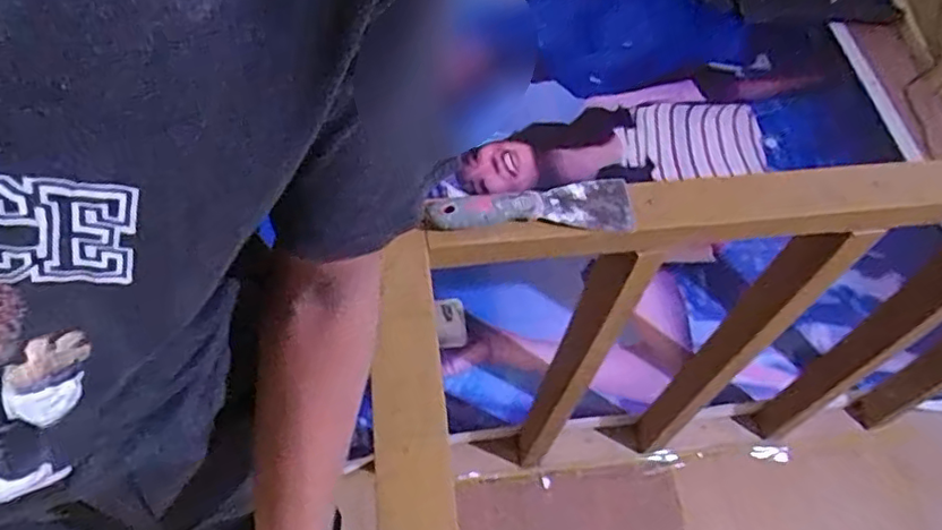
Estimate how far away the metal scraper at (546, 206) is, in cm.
66.5
